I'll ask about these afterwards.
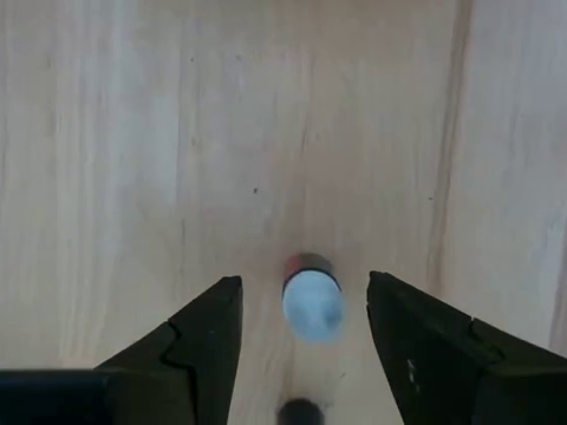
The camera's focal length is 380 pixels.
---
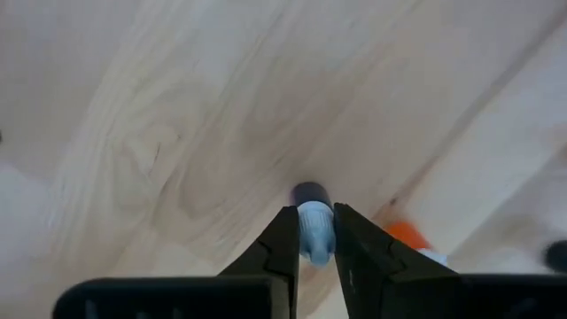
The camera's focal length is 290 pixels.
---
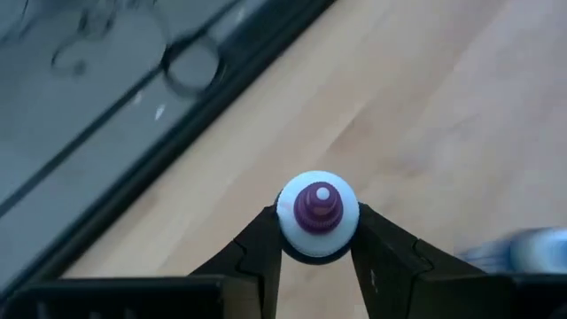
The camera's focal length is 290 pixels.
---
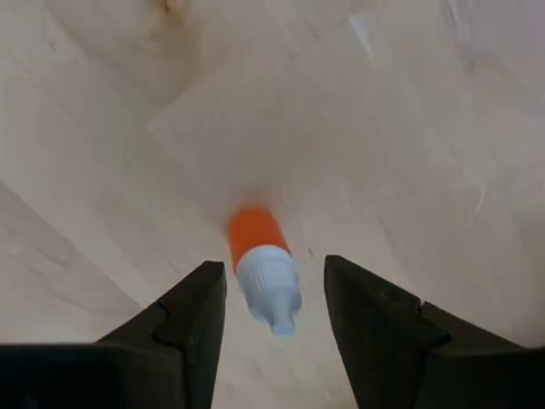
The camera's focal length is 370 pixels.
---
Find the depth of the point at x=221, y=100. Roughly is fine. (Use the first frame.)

5 inches.

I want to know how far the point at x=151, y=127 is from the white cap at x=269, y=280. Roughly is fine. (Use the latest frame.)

2 inches.

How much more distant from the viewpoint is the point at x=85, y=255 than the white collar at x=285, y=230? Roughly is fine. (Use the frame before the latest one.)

7 inches.

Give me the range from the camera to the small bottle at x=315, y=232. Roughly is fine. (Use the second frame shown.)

4 inches.

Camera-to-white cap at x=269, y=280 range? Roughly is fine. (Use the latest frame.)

4 inches.

